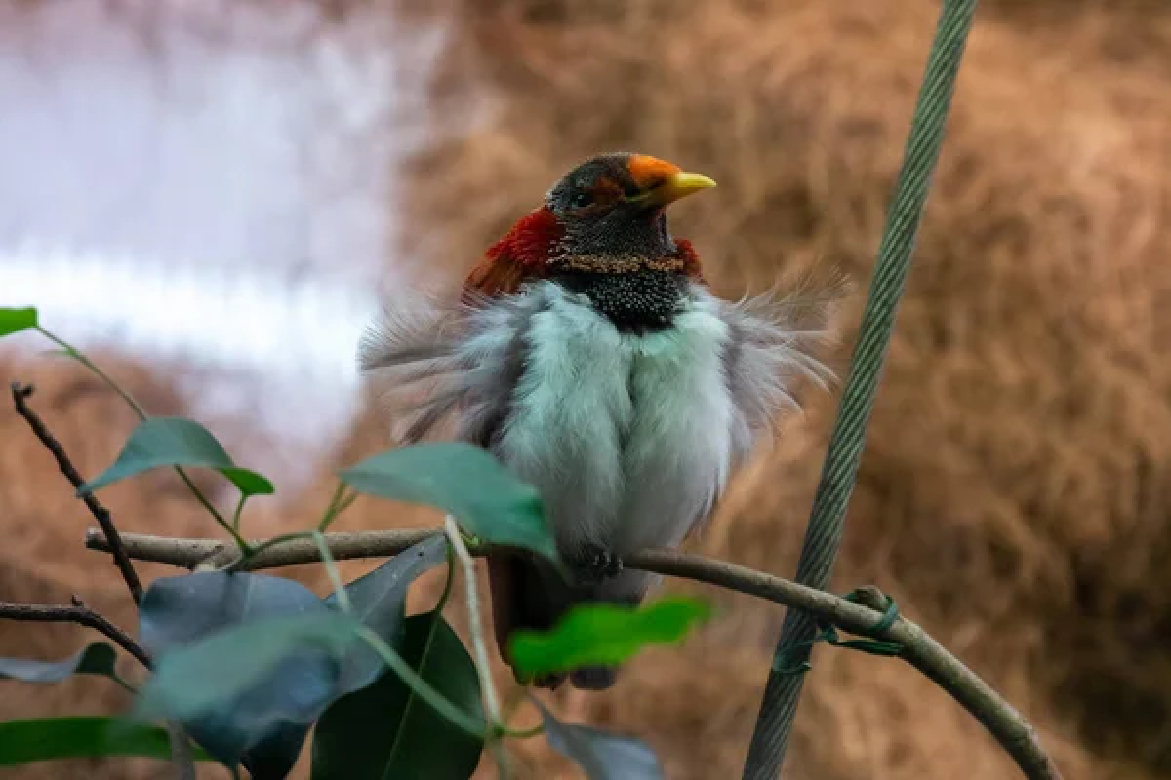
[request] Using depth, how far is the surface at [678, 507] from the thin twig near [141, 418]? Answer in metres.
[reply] 0.230
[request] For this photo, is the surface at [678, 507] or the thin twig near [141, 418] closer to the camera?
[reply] thin twig near [141, 418]
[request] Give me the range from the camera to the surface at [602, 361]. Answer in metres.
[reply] 0.633
